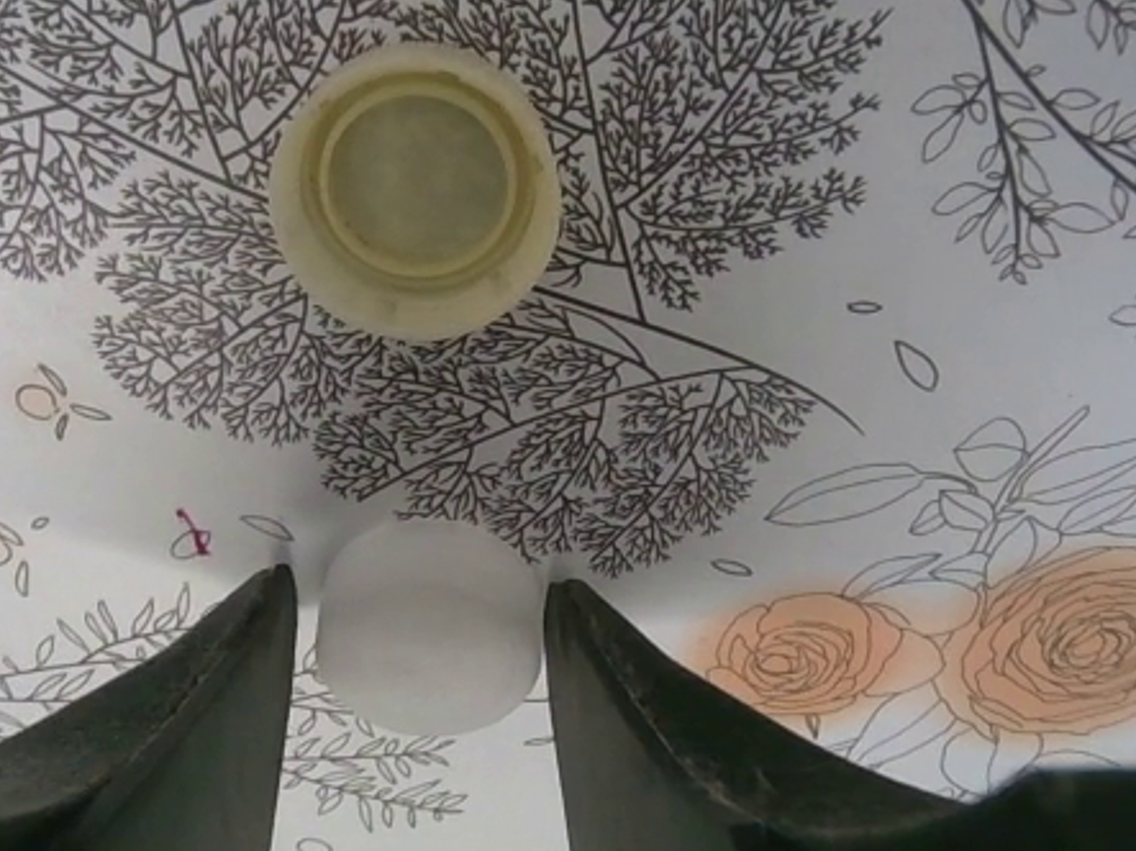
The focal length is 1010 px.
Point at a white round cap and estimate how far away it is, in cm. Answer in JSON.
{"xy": [429, 626], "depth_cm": 13.7}
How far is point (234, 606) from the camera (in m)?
0.13
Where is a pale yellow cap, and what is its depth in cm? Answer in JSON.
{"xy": [424, 196], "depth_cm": 11.5}
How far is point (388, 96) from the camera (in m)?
0.10
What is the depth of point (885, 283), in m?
0.12
